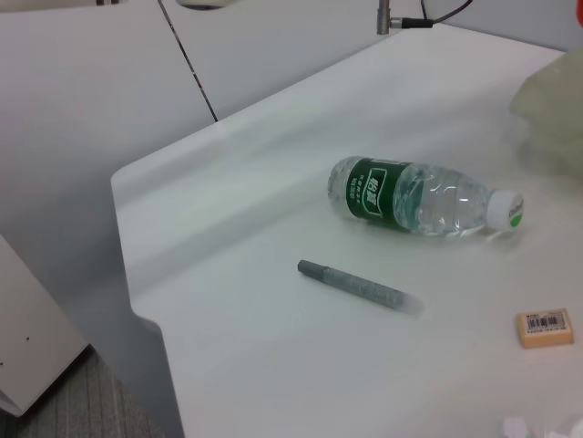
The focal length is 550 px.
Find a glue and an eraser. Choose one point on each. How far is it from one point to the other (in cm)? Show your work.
Glue: pixel (360, 286), depth ≈ 45.9 cm
Eraser: pixel (546, 327), depth ≈ 36.5 cm
Offset across the image ≈ 11.2 cm
Depth offset = 45.9 - 36.5 = 9.4 cm
Straight-line distance = √(offset across the image² + depth offset²) = √(11.2² + 9.4²) = 14.6 cm
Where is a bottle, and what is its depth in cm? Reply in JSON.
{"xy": [419, 196], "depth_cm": 46.6}
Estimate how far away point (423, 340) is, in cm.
40.4
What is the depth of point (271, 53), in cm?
91.7
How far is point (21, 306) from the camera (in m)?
1.645
